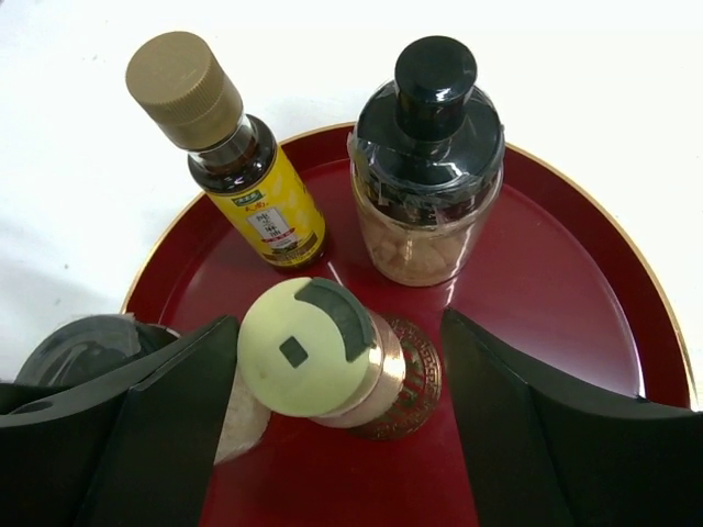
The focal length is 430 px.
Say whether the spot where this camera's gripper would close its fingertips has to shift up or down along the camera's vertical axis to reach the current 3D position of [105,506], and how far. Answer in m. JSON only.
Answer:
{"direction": "down", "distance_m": 0.021}

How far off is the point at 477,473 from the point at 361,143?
11.7 cm

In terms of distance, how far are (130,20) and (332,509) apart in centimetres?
40.1

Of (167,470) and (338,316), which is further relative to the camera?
(338,316)

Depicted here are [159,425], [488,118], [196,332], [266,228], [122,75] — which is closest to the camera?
[159,425]

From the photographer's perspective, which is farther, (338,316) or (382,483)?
(382,483)

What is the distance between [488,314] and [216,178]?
0.163 metres

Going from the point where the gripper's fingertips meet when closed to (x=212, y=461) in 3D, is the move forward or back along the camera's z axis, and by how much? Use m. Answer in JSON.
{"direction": "back", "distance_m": 0.028}

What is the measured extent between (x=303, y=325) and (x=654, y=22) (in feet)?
1.067

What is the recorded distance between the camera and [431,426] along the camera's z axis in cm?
23.1

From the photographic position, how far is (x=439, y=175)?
0.153 metres

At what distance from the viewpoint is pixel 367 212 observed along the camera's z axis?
0.614ft

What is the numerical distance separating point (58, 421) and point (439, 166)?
0.425ft

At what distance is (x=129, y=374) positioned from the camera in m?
0.093

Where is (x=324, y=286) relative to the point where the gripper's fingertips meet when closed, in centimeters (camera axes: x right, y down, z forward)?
(-0.5, -1.3, 0.0)

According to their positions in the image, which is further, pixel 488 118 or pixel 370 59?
pixel 370 59

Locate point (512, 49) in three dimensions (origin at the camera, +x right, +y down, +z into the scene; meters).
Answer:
(0.111, -0.152, 0.300)

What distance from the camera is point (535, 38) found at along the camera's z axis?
30.0 cm

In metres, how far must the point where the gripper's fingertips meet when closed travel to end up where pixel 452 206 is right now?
0.060

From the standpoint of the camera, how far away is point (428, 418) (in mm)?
232

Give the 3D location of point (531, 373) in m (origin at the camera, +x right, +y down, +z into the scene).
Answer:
(0.037, 0.022, 0.089)

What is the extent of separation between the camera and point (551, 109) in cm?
28.2

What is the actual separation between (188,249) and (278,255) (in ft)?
0.242

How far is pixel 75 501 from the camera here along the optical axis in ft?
0.214

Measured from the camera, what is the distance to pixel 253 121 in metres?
0.167

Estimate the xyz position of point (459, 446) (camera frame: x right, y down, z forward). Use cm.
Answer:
(5.6, 9.4, 22.7)

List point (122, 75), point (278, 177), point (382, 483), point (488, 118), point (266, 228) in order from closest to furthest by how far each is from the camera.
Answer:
point (488, 118) < point (278, 177) < point (266, 228) < point (382, 483) < point (122, 75)
